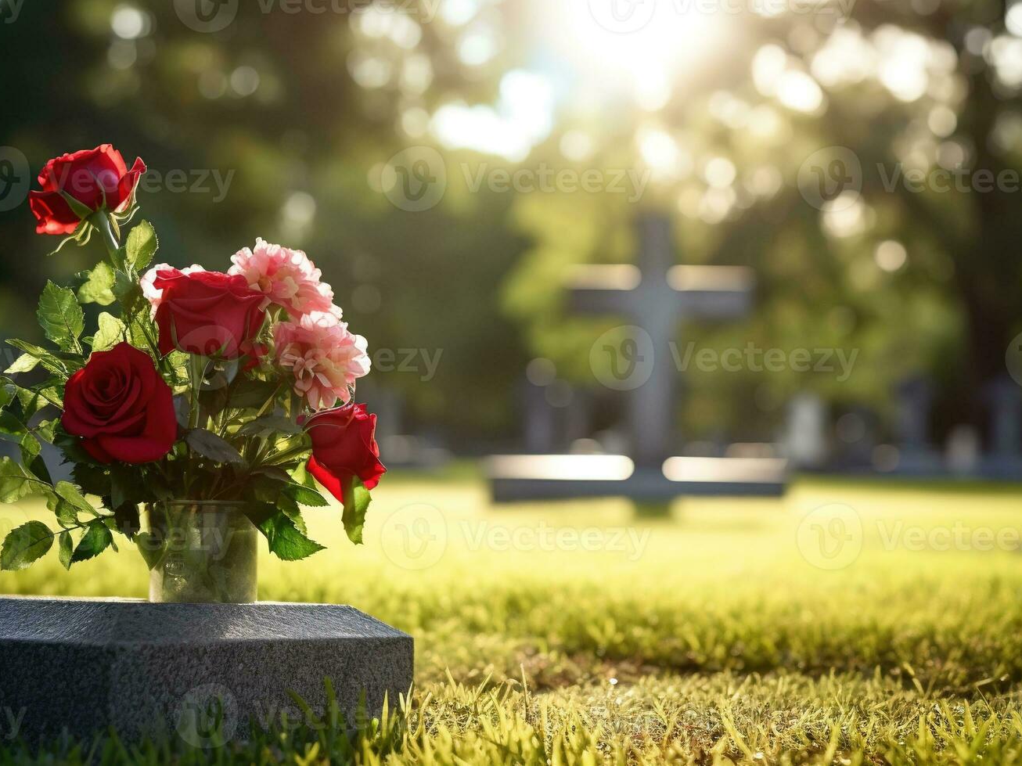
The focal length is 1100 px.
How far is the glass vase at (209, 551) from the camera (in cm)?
301.8
